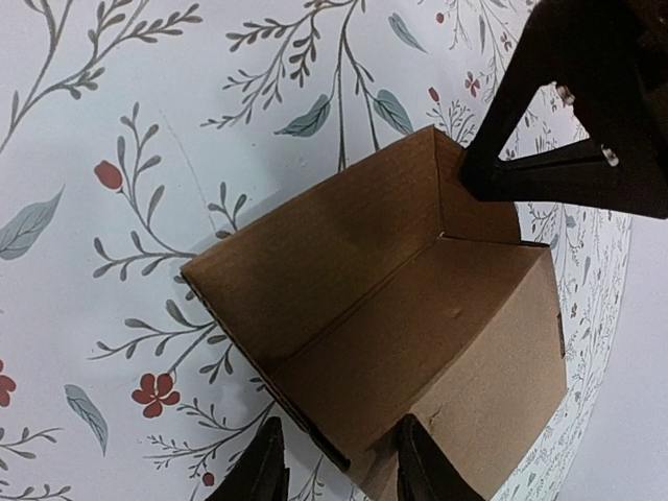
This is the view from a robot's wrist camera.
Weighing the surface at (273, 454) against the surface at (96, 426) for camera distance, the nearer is the surface at (273, 454).
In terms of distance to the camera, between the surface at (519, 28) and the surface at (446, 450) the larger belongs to the surface at (519, 28).
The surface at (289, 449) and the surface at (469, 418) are 82 millimeters apart.
